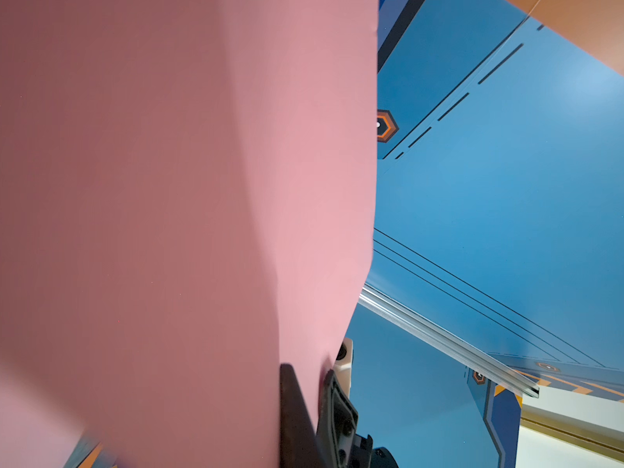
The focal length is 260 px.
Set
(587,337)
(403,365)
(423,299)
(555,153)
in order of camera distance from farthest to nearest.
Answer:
(403,365) > (423,299) > (587,337) > (555,153)

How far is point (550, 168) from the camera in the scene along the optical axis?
0.275 meters

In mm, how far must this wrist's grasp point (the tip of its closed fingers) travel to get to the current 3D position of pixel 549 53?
266

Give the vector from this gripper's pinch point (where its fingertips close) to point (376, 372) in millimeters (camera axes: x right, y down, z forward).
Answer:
(178, 294, 628)

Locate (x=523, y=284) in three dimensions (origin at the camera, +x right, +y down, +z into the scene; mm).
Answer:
(326, 73, 454)

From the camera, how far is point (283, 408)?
0.073 m

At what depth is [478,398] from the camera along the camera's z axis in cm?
80.0

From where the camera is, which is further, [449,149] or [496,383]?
[496,383]

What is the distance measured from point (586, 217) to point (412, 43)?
0.250 m

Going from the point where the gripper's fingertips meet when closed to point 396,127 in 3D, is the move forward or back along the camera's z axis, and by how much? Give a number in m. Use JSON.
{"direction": "forward", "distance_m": 0.204}

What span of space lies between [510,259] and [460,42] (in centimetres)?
31.5

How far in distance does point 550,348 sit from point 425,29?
2.188ft

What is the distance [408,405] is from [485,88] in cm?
73.2

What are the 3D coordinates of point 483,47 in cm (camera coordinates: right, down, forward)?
(12.7, -13.2, 21.3)

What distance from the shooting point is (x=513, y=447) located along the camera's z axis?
2.601 feet

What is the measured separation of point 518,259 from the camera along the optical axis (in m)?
0.407

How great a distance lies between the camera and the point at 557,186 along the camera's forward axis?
289 mm

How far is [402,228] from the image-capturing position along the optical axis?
0.462 metres

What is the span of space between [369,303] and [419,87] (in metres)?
0.591

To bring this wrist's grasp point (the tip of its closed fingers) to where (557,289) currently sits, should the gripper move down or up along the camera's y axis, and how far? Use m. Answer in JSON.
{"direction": "down", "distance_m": 0.026}

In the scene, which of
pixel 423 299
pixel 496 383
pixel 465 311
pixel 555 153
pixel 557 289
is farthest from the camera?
pixel 496 383

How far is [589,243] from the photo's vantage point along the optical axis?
13.09 inches

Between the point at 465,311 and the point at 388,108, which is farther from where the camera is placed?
the point at 465,311

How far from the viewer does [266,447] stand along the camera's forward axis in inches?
2.49

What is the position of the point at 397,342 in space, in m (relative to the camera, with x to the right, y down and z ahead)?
(0.231, 0.281, 0.765)

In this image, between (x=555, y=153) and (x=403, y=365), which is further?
(x=403, y=365)

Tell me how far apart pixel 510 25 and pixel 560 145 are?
11.4cm
